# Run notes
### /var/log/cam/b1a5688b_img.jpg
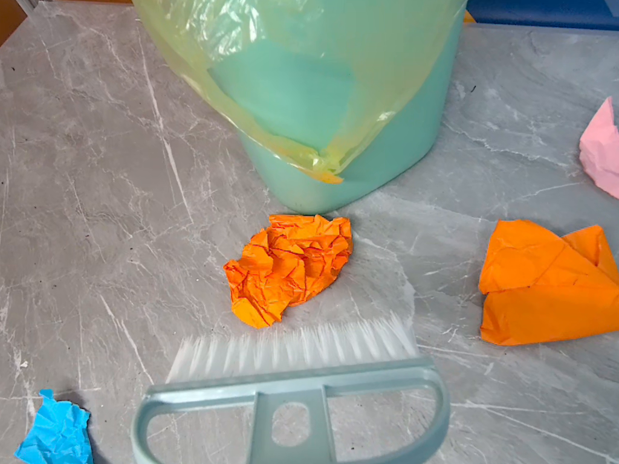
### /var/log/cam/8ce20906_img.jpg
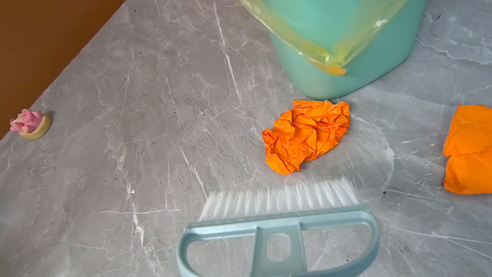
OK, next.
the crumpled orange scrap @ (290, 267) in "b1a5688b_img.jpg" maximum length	11.7 centimeters.
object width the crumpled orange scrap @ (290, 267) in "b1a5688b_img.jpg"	8.1 centimeters.
